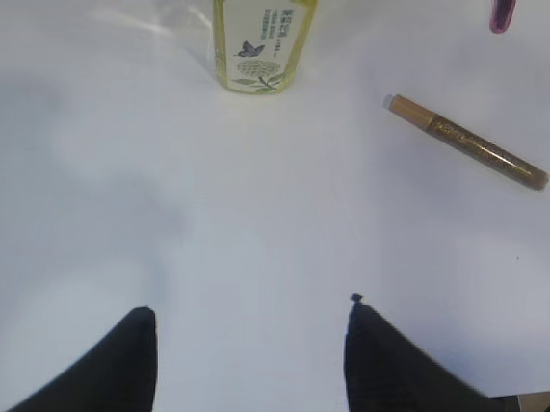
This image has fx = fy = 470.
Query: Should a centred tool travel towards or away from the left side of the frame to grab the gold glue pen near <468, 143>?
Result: away from
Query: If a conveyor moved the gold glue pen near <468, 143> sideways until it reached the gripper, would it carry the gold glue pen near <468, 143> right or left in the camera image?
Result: left
